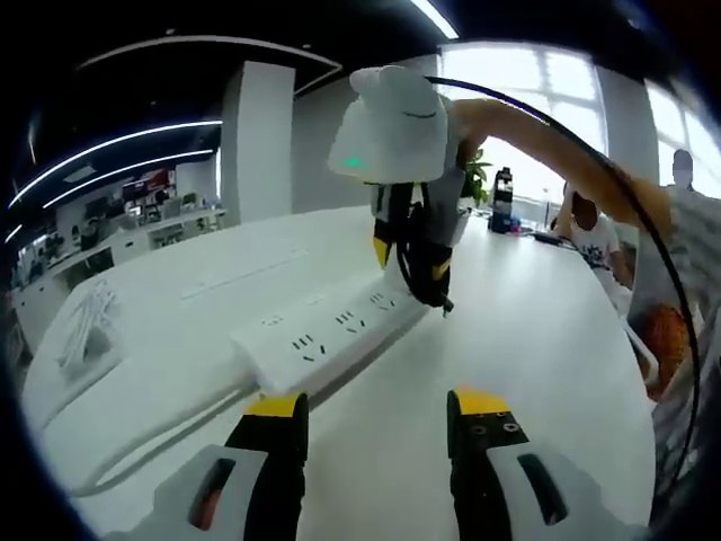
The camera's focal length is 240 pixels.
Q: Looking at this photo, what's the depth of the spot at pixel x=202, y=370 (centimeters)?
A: It's roughly 16 cm from the lens.
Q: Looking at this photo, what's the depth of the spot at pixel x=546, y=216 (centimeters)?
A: It's roughly 97 cm from the lens.
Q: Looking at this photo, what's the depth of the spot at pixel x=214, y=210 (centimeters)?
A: It's roughly 209 cm from the lens.
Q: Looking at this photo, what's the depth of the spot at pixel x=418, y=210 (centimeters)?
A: It's roughly 21 cm from the lens.
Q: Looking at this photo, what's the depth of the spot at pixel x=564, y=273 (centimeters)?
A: It's roughly 41 cm from the lens.
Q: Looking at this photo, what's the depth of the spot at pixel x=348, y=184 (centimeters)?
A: It's roughly 278 cm from the lens.
